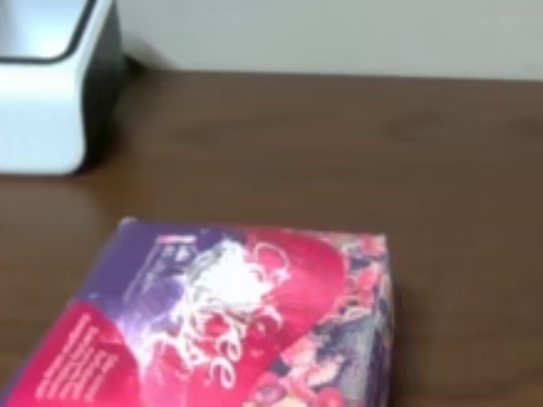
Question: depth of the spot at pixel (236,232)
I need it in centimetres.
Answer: 32.0 cm.

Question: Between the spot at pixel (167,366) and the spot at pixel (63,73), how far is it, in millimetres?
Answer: Just about 250 mm.

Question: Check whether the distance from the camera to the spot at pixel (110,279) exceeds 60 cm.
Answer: No

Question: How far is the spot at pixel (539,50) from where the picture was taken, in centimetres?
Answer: Estimated at 55.9 cm.

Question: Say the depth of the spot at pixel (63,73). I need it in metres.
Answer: It's roughly 0.463 m from the lens.

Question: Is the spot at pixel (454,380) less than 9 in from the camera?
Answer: No

